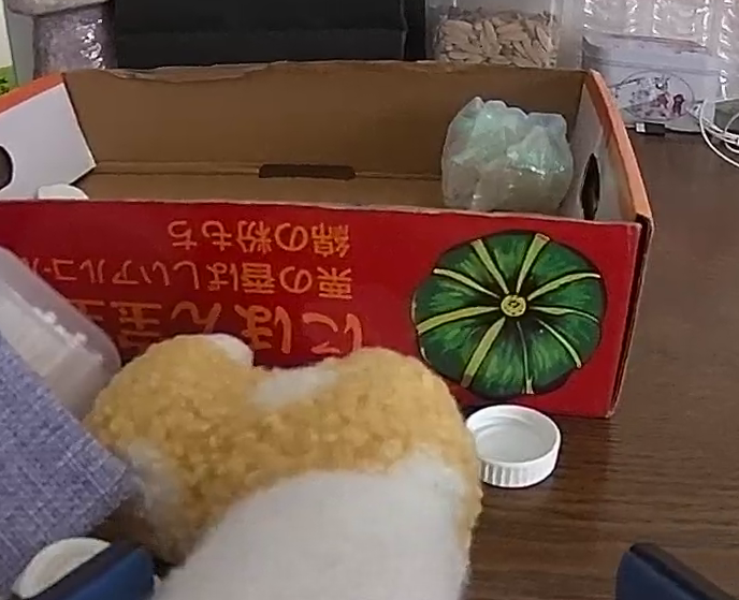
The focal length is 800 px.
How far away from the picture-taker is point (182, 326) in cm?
26.5

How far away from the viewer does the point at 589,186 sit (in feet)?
1.16

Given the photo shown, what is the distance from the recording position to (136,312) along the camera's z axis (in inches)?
10.44

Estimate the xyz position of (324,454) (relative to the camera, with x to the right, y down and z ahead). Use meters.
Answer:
(-0.009, 0.031, 0.157)

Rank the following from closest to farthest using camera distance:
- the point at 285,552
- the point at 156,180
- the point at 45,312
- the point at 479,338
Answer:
1. the point at 285,552
2. the point at 45,312
3. the point at 479,338
4. the point at 156,180

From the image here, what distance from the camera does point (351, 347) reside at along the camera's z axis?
0.26 metres

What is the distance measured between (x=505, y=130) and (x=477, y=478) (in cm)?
24.0

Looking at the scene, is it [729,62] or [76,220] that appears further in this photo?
[729,62]

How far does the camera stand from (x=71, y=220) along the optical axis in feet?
0.82

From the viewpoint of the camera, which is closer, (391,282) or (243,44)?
(391,282)

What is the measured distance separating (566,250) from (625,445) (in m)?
0.07

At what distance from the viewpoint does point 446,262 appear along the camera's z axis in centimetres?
23.5

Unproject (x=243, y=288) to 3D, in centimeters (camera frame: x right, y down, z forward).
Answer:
(-4.0, -0.4, 25.2)

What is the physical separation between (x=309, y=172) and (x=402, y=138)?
57 millimetres

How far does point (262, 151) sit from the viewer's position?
47.1cm

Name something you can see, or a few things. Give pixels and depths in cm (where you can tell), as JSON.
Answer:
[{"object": "red cardboard box", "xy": [279, 288], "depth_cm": 25.0}, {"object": "yellow-and-white plush toy", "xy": [303, 491], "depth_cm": 14.9}, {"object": "clear plastic container", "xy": [32, 320]}]

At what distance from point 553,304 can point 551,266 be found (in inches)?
0.50

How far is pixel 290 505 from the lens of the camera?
0.15m
